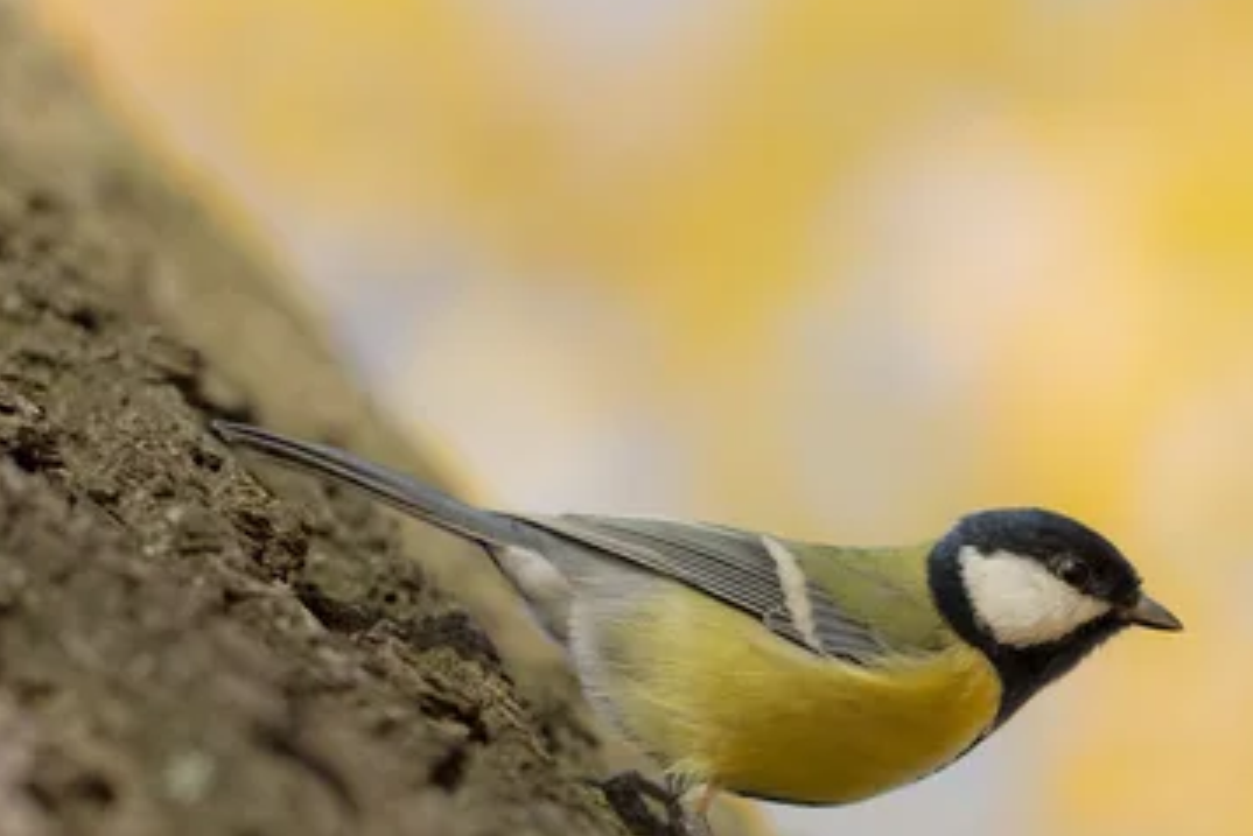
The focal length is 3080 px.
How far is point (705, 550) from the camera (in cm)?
43.2
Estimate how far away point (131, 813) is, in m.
0.267
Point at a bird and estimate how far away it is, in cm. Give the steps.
Pixel: (782, 638)
Edge pixels: (215, 428), (1174, 631)
Apparent size = √((1174 − 215)² + (631 − 428)²) = 980 px
Real size ≈ 13.7 cm
Depth = focal length × real size / apparent size = 3080 × 13.7 / 980 = 43.1 cm
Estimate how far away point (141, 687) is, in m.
0.277
